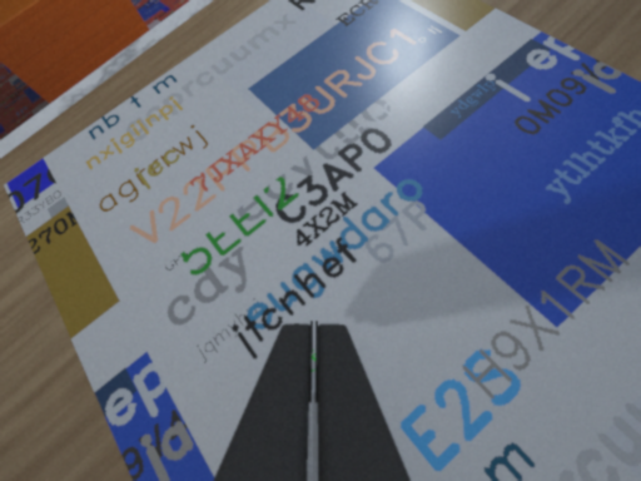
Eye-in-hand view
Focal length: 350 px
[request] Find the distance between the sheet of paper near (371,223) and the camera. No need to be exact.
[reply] 5 inches
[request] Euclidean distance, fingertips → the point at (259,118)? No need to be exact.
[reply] 4 inches
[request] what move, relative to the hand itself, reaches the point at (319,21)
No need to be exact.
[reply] 0 inches to the right, 4 inches up, 4 inches forward
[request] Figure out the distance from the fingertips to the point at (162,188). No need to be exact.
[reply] 3 inches
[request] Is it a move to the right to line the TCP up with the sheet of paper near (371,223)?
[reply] yes
